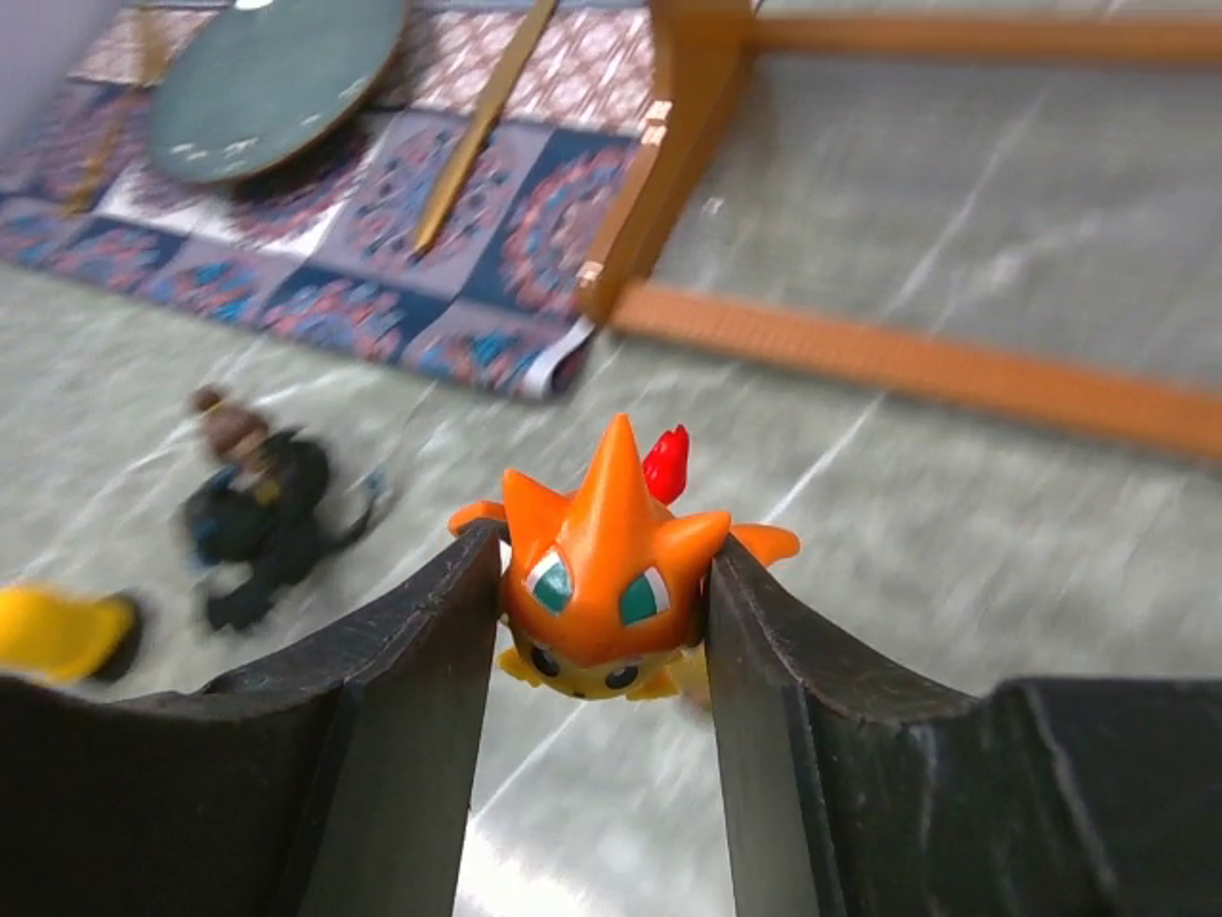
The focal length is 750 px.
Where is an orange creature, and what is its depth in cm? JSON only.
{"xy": [600, 587], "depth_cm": 12.2}
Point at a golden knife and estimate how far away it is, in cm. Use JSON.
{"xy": [510, 65], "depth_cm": 44.9}
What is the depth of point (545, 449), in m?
0.332
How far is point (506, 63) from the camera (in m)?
0.452
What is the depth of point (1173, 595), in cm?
23.4
